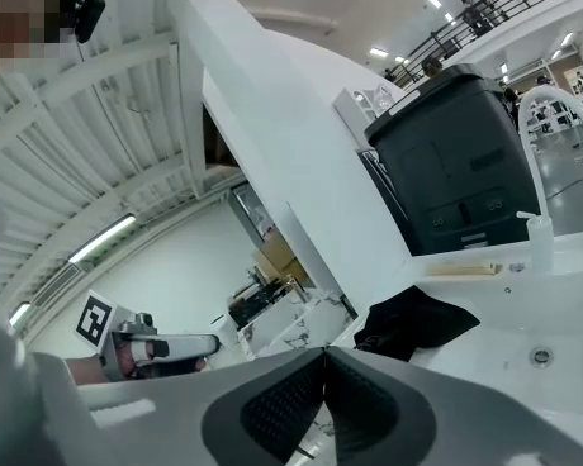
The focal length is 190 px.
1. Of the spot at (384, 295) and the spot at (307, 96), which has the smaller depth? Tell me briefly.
The spot at (384, 295) is the nearer one.
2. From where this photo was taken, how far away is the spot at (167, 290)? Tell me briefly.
Roughly 3.37m from the viewpoint.
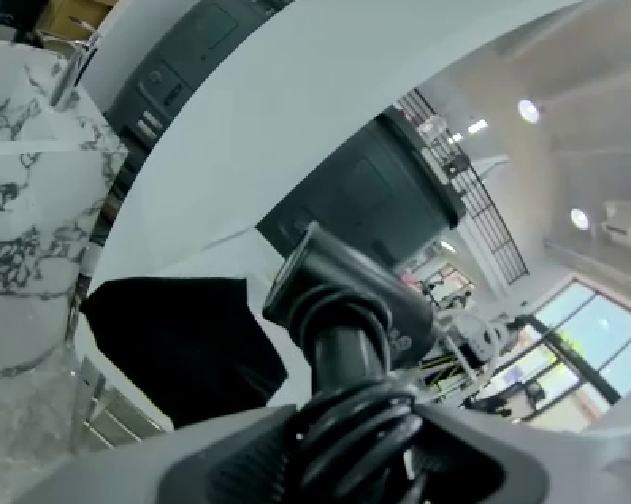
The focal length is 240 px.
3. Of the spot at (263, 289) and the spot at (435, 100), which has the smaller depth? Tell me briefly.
The spot at (263, 289) is the nearer one.
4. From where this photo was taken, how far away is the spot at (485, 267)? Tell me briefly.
Roughly 5.34m from the viewpoint.
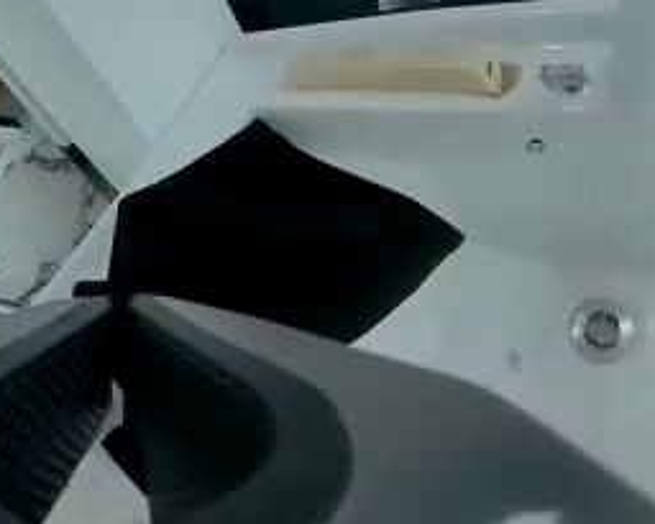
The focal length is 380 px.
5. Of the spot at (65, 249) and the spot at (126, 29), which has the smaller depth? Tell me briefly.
The spot at (126, 29) is the nearer one.
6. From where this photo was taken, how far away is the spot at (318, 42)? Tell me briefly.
Roughly 0.41m from the viewpoint.
